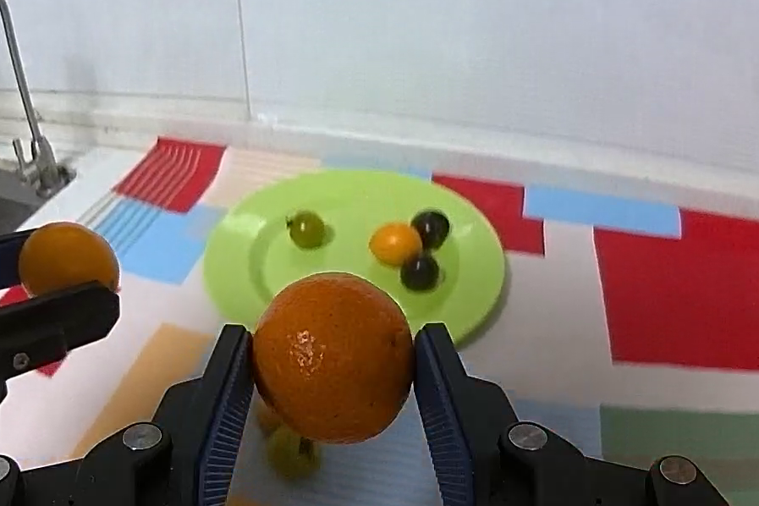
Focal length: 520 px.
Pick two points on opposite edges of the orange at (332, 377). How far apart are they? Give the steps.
Physical size ≈ 3.9 cm
Opposite edges: (332, 272), (332, 442)
Size in pixels = 442 − 272 = 170 px
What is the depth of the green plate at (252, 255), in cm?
38.7
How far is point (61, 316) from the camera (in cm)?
12.2
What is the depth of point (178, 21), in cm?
47.9
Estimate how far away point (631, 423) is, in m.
0.26
